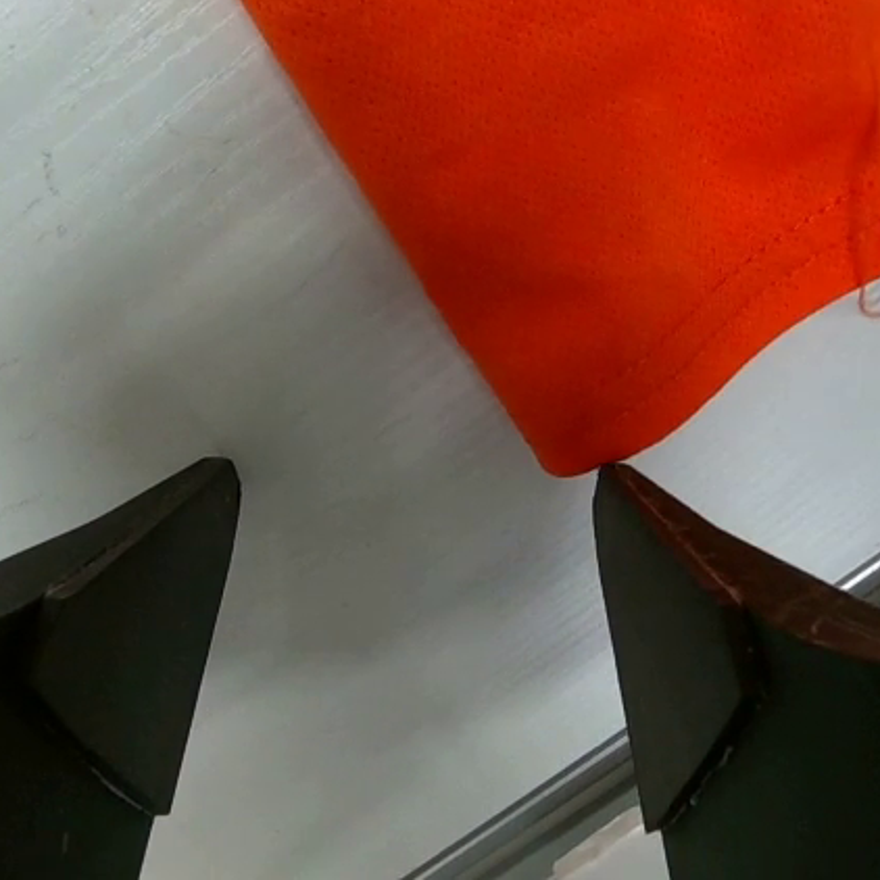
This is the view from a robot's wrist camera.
What distance along the pointing axis separates the jaws from the orange shirt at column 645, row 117?
(A) 26 mm
(B) 37 mm
-> B
Left/right offset of the orange shirt with respect to the end effector?
(A) right: 38 mm
(B) left: 38 mm
-> A
